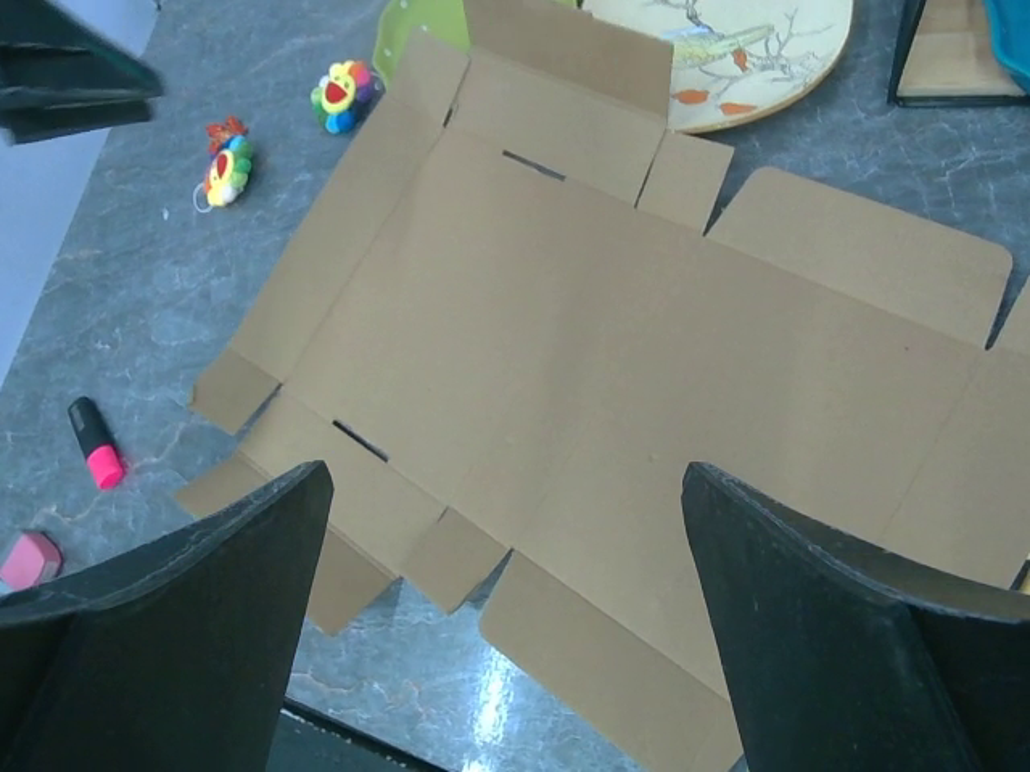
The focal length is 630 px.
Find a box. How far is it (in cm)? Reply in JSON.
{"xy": [502, 322], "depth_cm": 47.6}
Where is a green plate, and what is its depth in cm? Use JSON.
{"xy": [453, 31], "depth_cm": 56.5}
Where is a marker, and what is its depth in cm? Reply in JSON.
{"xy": [94, 438], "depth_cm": 57.8}
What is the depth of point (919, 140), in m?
0.407
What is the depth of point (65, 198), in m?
0.729
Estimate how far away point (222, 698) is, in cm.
9.5
